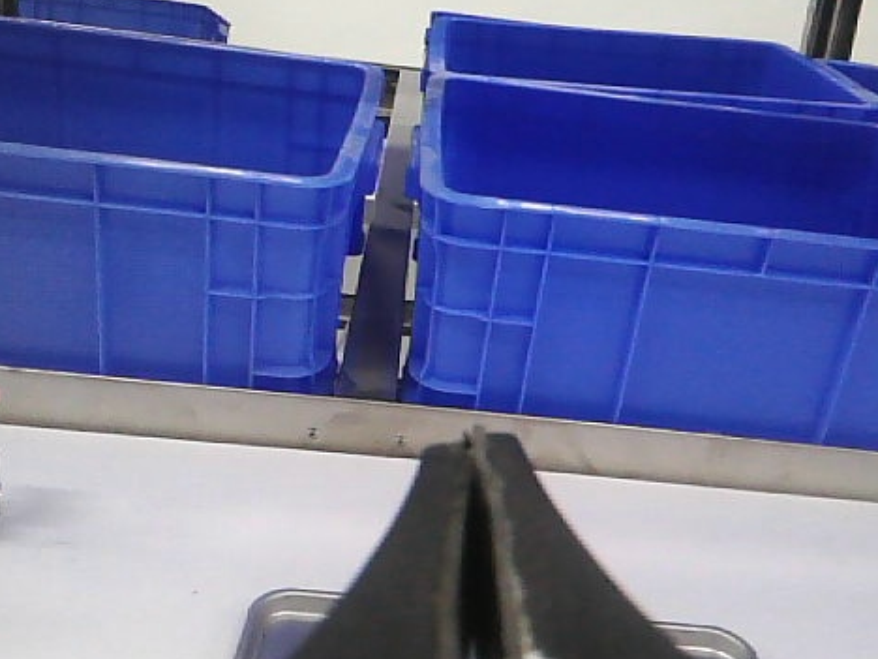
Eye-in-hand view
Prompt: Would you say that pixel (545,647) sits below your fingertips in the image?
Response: Yes.

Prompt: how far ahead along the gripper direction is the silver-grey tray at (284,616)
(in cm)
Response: 24.8 cm more.

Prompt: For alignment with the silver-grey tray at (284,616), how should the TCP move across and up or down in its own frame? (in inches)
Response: Move 3.3 in left and 9.4 in down.

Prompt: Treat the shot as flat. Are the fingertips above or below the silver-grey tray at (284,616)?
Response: The fingertips appear above the silver-grey tray at (284,616) in the shot.

